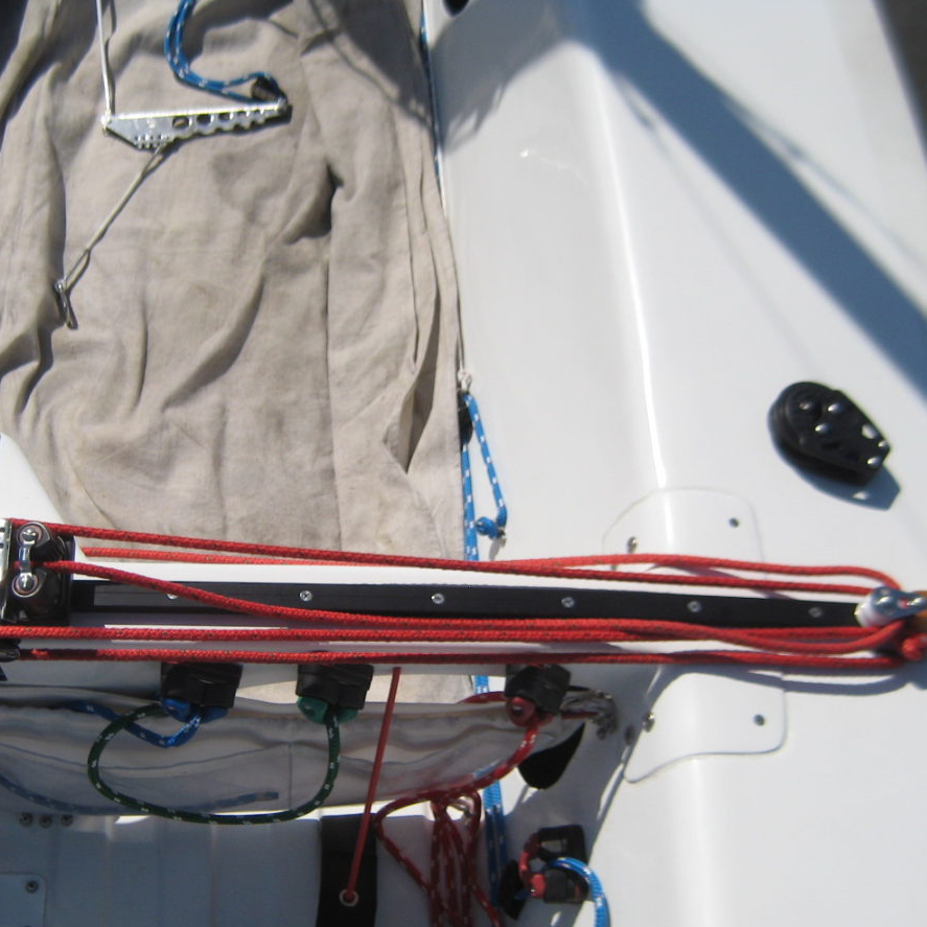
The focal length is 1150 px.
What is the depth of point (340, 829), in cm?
106.1
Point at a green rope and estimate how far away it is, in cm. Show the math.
Pixel: (199, 815)
Opposite edges: (88, 769), (331, 788)
Span in pixels = √((331 − 88)² + (788 − 769)²) = 244 px
Physical span ≈ 18.7 cm
Depth = focal length × physical span / span in pixels = 1150 × 18.7 / 244 = 88.1 cm
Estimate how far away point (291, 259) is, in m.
1.417
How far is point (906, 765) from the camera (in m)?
0.844
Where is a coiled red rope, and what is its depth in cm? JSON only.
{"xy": [459, 877], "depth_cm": 106.9}
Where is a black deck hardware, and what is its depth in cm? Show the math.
Pixel: (827, 433)
Opposite edges: (777, 401), (881, 468)
Span in pixels = √((881 − 777)² + (468 − 401)²) = 124 px
Physical span ≈ 10.2 cm
Depth = focal length × physical span / span in pixels = 1150 × 10.2 / 124 = 94.6 cm
